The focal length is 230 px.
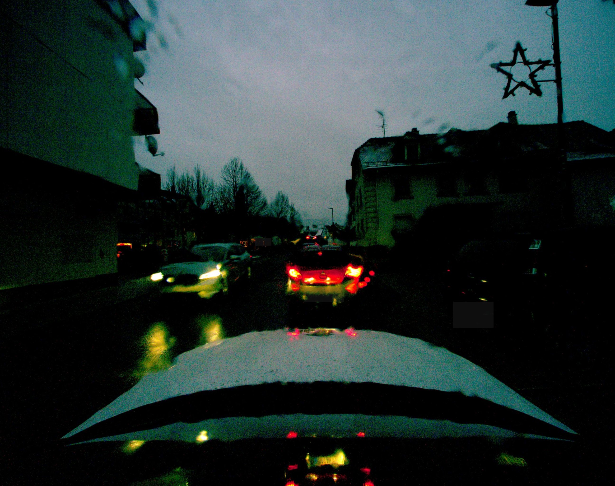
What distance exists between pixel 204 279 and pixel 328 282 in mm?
3617

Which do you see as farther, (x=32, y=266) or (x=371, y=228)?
(x=371, y=228)

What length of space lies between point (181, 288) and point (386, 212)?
46.1ft

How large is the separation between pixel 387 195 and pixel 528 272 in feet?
48.1

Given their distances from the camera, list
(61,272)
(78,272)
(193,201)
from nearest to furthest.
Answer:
(61,272) → (78,272) → (193,201)

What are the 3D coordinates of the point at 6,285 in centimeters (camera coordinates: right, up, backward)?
(-756, -107, -569)

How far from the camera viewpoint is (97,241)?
8200 millimetres

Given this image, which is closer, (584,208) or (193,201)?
(193,201)

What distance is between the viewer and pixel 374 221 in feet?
54.4

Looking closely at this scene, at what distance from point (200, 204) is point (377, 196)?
1157cm

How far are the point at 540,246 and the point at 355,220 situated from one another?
23987 millimetres

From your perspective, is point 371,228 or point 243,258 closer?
point 243,258

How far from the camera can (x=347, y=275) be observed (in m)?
4.98

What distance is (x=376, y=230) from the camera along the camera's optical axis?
16.6m

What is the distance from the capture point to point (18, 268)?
5949mm

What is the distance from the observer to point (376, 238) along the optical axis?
16.6 meters

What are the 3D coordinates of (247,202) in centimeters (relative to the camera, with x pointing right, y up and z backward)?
(-914, 546, -3285)

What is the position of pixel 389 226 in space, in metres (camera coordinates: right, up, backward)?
(5.58, 1.06, -16.53)

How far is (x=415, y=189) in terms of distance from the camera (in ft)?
53.7

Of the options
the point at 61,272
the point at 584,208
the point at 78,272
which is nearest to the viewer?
the point at 61,272

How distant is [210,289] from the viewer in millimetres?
6369

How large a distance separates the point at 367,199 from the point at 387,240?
3205mm

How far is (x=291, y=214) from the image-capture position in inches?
1834
